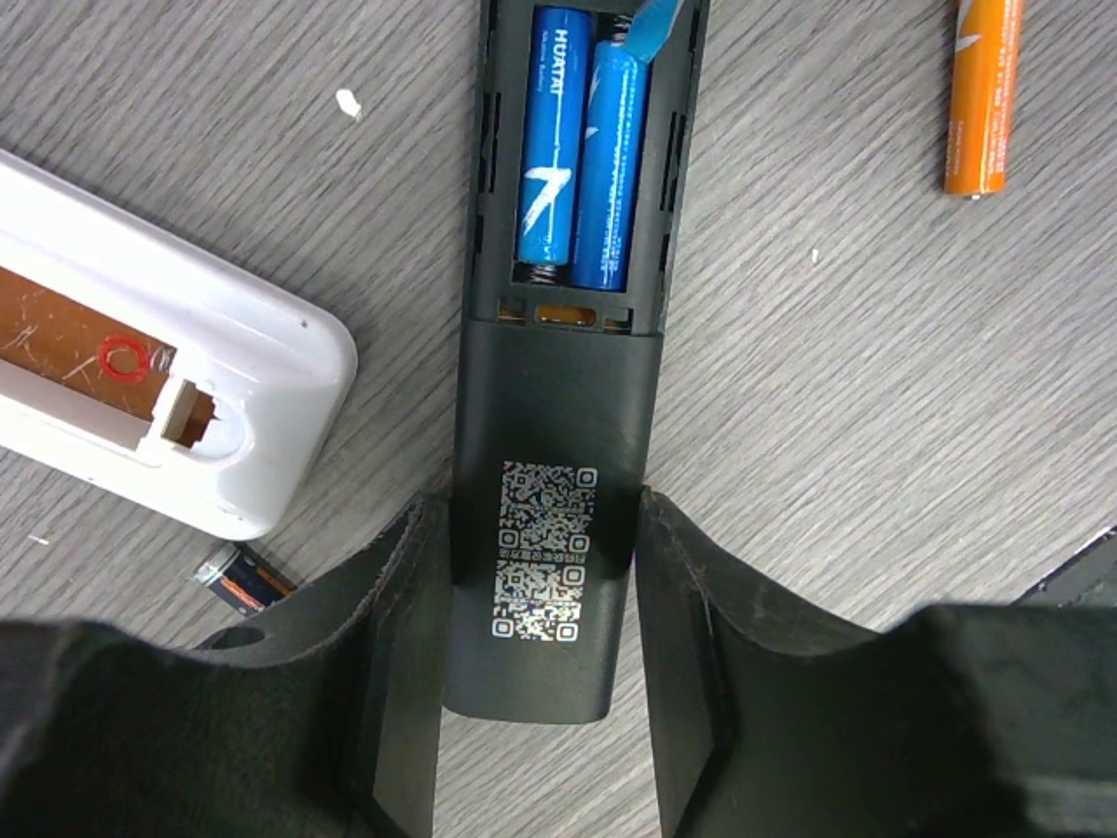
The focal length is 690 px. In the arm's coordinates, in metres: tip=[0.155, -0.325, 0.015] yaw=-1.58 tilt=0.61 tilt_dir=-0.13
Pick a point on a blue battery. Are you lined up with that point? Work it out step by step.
Blue battery: at (561, 39)
Spot straight below the gripper: (543, 498)
Gap right in the image ≈ 0.002 m
Gap up in the image ≈ 0.089 m
Image right, in the arm's axes = (cos(yaw), sin(yaw)) = (cos(-1.58), sin(-1.58)) = (-0.009, -1.000)
Image up, in the arm's axes = (-sin(yaw), cos(yaw)) = (1.000, -0.009)
Move = gap right × image right + gap up × image up = 0.002 × (-0.009, -1.000) + 0.089 × (1.000, -0.009) = (0.089, -0.003) m
Target = tip + move = (0.155, -0.325) + (0.089, -0.003) = (0.244, -0.328) m
Length of the move = √(0.089² + (-0.003)²) = 0.089 m
Lined up (within 0.02 m)? 0.089 ≥ 0.02, so no
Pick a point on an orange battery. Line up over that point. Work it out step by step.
Orange battery: at (986, 44)
Spot straight below the gripper: (543, 498)
Gap right in the image ≈ 0.081 m
Gap up in the image ≈ 0.091 m
Image right, in the arm's axes = (cos(yaw), sin(yaw)) = (cos(-1.58), sin(-1.58)) = (-0.009, -1.000)
Image up, in the arm's axes = (-sin(yaw), cos(yaw)) = (1.000, -0.009)
Move = gap right × image right + gap up × image up = 0.081 × (-0.009, -1.000) + 0.091 × (1.000, -0.009) = (0.090, -0.082) m
Target = tip + move = (0.155, -0.325) + (0.090, -0.082) = (0.245, -0.407) m
Length of the move = √(0.090² + (-0.082)²) = 0.122 m
Lined up to begin with (within 0.02 m)? 0.122 ≥ 0.02, so no
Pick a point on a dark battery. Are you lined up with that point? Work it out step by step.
Dark battery: at (234, 571)
Spot straight below the gripper: (543, 498)
Gap right in the image ≈ -0.067 m
Gap up in the image ≈ -0.013 m
Image right, in the arm's axes = (cos(yaw), sin(yaw)) = (cos(-1.58), sin(-1.58)) = (-0.009, -1.000)
Image up, in the arm's axes = (-sin(yaw), cos(yaw)) = (1.000, -0.009)
Move = gap right × image right + gap up × image up = -0.067 × (-0.009, -1.000) + (-0.013) × (1.000, -0.009) = (-0.012, 0.067) m
Target = tip + move = (0.155, -0.325) + (-0.012, 0.067) = (0.143, -0.258) m
Length of the move = √((-0.012)² + 0.067²) = 0.068 m
Lined up (within 0.02 m)? 0.068 ≥ 0.02, so no
